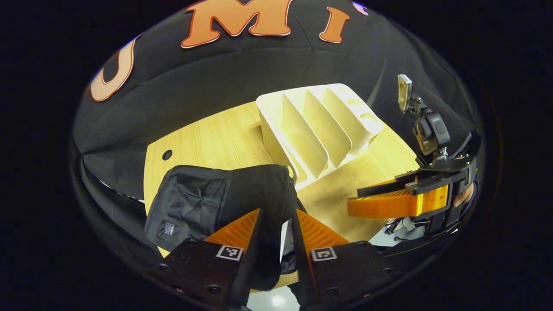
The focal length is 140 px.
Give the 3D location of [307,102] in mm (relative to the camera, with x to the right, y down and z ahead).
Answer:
(101, -204, 404)

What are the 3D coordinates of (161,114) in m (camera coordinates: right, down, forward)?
(-0.467, -0.205, 0.393)

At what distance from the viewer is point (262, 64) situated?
1.392 feet

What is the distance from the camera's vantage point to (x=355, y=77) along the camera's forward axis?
636 millimetres

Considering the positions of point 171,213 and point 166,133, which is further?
point 166,133

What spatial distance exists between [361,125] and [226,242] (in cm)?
43.1

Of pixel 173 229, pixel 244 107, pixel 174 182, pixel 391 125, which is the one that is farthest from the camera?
pixel 391 125

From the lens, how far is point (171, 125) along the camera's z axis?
47.5 centimetres

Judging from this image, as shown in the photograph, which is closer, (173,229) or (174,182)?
(173,229)

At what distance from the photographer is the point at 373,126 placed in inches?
13.32

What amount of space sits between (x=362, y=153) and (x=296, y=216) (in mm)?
466

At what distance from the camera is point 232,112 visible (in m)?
0.575

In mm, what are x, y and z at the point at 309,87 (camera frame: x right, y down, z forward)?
(108, -256, 377)

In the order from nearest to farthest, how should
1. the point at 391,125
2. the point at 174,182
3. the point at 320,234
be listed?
the point at 320,234 < the point at 174,182 < the point at 391,125

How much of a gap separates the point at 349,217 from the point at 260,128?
0.471 m

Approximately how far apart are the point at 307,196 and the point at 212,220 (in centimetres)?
26.2

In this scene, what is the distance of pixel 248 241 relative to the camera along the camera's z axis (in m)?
0.080

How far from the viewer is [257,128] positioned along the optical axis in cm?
51.7

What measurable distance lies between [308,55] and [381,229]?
2.659ft

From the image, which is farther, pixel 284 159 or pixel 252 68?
pixel 252 68

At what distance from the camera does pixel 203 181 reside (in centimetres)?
26.9

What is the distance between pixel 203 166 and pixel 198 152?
75 mm

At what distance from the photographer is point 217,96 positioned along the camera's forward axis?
485 mm
